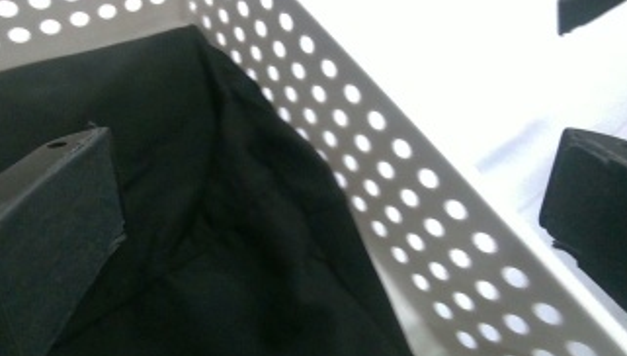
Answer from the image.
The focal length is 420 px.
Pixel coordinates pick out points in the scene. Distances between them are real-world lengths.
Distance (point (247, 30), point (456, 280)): 15.0 cm
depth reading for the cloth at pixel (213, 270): 17.7 cm
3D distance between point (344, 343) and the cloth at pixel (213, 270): 6.1 cm
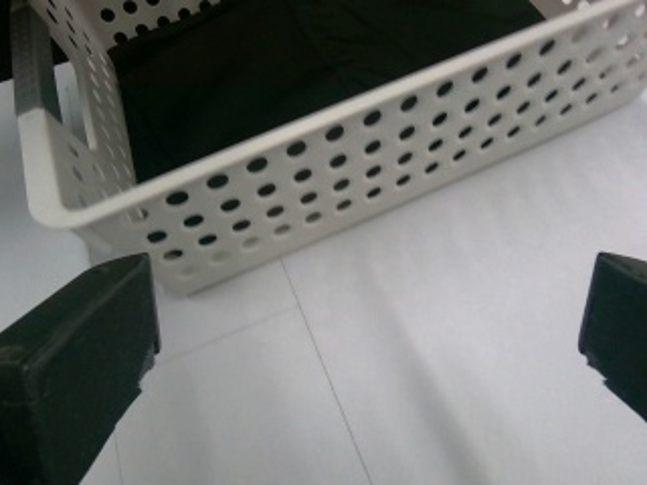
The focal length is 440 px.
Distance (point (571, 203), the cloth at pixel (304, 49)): 17.7 cm
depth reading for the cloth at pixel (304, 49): 27.2 cm
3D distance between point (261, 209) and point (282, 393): 7.7 cm
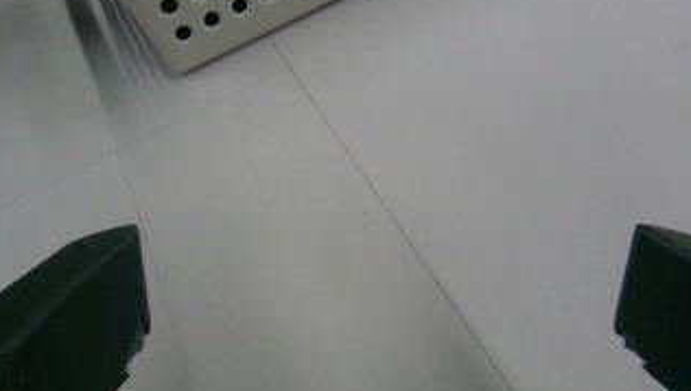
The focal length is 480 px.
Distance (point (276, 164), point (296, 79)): 5.2 cm
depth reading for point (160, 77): 24.9 cm
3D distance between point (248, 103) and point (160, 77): 5.7 cm
